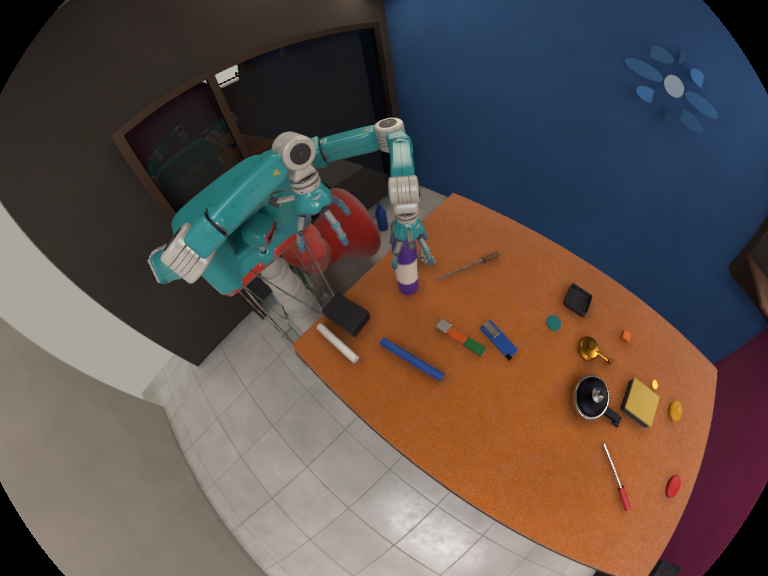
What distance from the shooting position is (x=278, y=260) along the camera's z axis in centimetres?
95.3

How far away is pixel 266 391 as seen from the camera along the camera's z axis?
4.902 ft

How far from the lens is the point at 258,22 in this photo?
0.726 metres

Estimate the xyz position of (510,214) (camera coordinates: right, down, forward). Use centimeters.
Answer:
(104.3, -60.6, 190.4)

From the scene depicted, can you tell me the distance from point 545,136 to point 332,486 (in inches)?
96.61

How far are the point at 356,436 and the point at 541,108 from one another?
7.327 ft

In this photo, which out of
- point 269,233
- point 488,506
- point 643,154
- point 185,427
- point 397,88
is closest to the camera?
point 488,506

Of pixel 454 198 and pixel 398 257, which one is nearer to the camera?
pixel 398 257

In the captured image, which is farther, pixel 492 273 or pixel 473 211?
pixel 473 211

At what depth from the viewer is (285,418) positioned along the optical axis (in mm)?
1384

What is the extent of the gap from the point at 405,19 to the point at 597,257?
88.52 inches

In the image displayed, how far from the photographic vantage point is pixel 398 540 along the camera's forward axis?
2.999 feet

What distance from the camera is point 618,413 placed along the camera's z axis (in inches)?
20.73

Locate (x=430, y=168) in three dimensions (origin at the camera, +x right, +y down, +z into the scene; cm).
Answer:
(42.4, -108.9, 216.7)

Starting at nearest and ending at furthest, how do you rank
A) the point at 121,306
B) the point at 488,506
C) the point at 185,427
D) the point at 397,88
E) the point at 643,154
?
the point at 488,506, the point at 643,154, the point at 121,306, the point at 185,427, the point at 397,88

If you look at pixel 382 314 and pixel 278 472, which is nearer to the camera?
pixel 382 314

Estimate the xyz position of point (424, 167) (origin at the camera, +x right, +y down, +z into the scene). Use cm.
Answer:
(37.6, -111.7, 220.7)

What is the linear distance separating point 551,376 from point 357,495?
1.170 meters

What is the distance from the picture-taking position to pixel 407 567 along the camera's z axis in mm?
803

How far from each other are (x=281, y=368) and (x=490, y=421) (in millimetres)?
1377

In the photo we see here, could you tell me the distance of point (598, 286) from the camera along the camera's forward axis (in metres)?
0.787

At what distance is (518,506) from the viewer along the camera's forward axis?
464 mm

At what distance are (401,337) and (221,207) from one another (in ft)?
2.058
